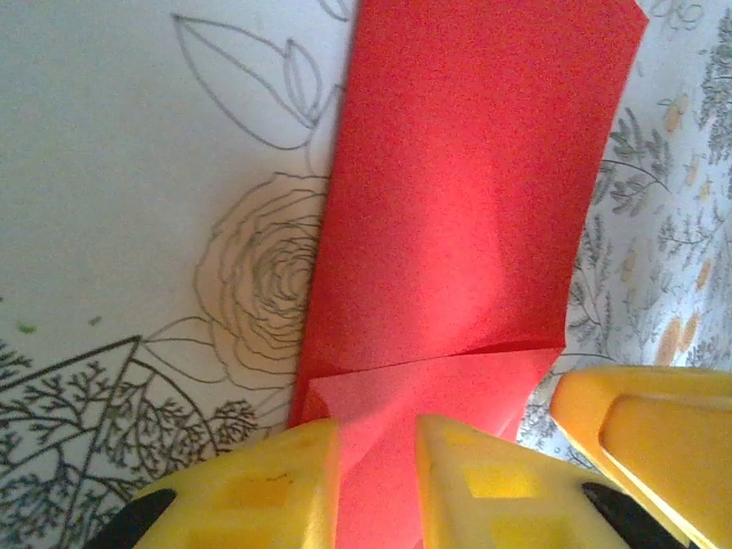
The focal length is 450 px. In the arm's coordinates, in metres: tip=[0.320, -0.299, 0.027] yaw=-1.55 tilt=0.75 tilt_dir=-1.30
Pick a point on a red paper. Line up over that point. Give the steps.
Red paper: pixel (482, 102)
Spot straight below the gripper: (355, 422)
Gap right in the image ≈ 0.037 m
Gap up in the image ≈ 0.068 m
Image right, in the arm's axes = (cos(yaw), sin(yaw)) = (cos(-1.55), sin(-1.55)) = (0.021, -1.000)
Image up, in the arm's axes = (-sin(yaw), cos(yaw)) = (1.000, 0.021)
Move = gap right × image right + gap up × image up = 0.037 × (0.021, -1.000) + 0.068 × (1.000, 0.021) = (0.069, -0.036) m
Goal = tip + move = (0.320, -0.299) + (0.069, -0.036) = (0.389, -0.335) m
Length of the move = √(0.069² + (-0.036)²) = 0.078 m
Lined up before moving (within 0.02 m)? 0.078 ≥ 0.02, so no
